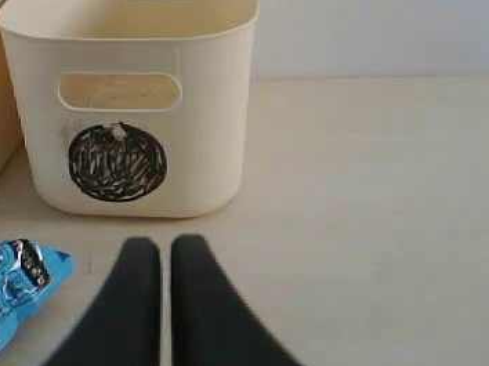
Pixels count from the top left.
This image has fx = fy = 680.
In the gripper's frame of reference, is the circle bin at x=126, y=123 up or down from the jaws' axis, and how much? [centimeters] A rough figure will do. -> Down by 10 cm
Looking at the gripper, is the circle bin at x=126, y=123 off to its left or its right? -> Left
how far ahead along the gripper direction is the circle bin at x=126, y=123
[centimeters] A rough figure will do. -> 31 cm
